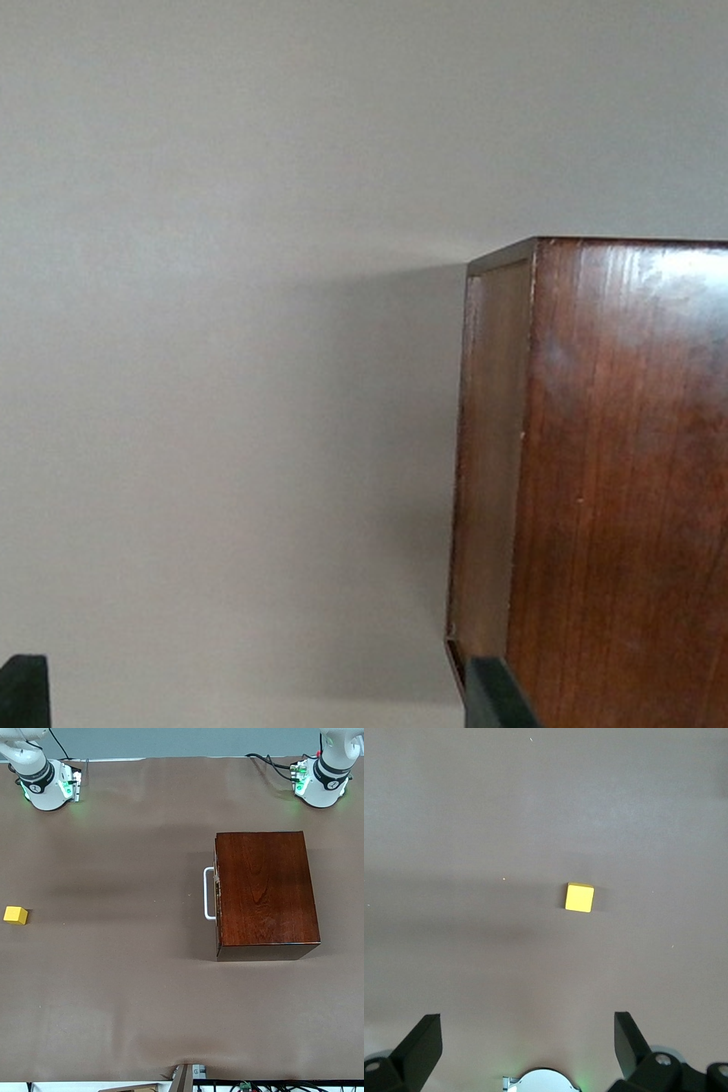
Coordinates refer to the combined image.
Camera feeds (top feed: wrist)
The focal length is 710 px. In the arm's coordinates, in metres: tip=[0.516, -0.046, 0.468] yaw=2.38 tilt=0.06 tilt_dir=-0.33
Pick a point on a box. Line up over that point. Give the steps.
Box: at (680, 531)
Going straight down, the gripper lands at: (318, 436)
Offset right in the picture ≈ 0.221 m
Offset up in the picture ≈ -0.034 m
Picture right, in the arm's axes = (cos(yaw), sin(yaw)) = (cos(2.38), sin(2.38)) = (-0.724, 0.690)
Picture up, in the arm's axes = (-sin(yaw), cos(yaw)) = (-0.690, -0.724)
Move = offset right × picture right + offset up × picture up = 0.221 × (-0.724, 0.690) + (-0.034) × (-0.690, -0.724) = (-0.137, 0.177) m
Target = tip + move = (0.516, -0.046) + (-0.137, 0.177) = (0.379, 0.131) m
Distance to move = √((-0.137)² + 0.177²) = 0.224 m
Lined up before moving (within 0.02 m)? 0.224 ≥ 0.02, so no
